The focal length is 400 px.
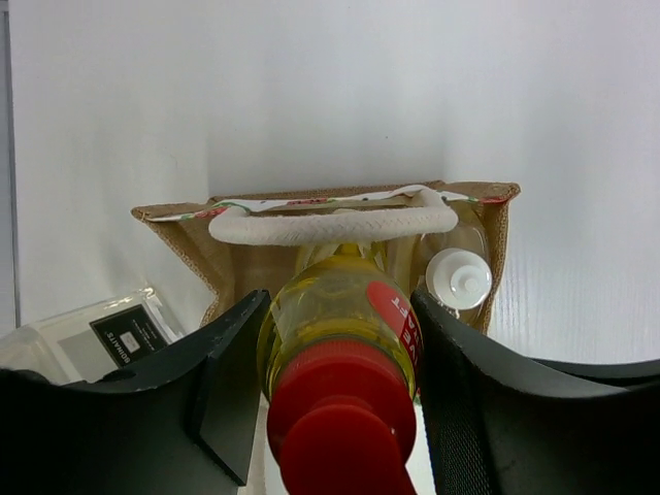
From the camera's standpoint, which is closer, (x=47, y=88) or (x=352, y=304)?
(x=352, y=304)

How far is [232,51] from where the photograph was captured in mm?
377

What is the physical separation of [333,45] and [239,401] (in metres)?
0.355

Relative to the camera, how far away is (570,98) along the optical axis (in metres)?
0.373

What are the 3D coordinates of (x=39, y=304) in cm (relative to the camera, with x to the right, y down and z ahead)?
(-29.1, 5.6, 39.2)

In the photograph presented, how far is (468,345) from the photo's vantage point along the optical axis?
9.1cm

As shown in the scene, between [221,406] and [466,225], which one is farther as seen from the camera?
[466,225]

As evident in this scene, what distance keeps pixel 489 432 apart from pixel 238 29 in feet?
1.332

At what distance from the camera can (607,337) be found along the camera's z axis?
384 mm

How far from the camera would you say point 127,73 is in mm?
380

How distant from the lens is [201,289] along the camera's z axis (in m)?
0.389

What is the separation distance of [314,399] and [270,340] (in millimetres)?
33

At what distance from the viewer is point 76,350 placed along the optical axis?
248 millimetres

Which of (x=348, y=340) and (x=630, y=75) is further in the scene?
(x=630, y=75)

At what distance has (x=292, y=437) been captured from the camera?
70mm

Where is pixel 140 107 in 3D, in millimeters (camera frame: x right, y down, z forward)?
(-186, -134, 381)

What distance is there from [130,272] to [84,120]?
15.3cm

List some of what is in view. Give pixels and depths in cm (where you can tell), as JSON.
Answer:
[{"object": "dark label", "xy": [130, 336], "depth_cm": 30.4}, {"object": "white cap", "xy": [459, 277], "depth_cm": 19.7}, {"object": "rope handle", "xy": [330, 225]}, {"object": "bottle", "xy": [330, 299], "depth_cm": 10.8}]
